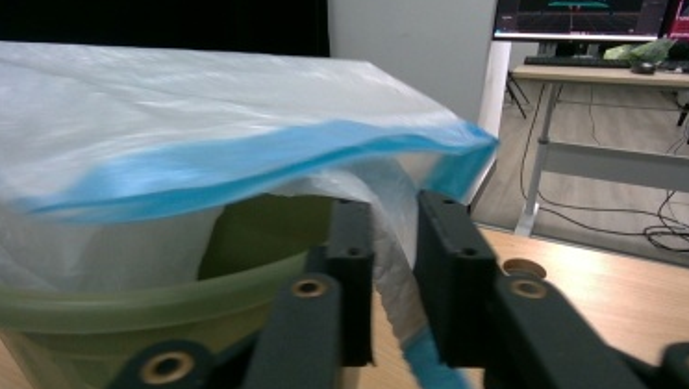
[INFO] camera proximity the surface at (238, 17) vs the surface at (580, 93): The surface at (238, 17).
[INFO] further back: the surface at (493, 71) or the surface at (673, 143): The surface at (673, 143).
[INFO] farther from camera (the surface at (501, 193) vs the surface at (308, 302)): The surface at (501, 193).
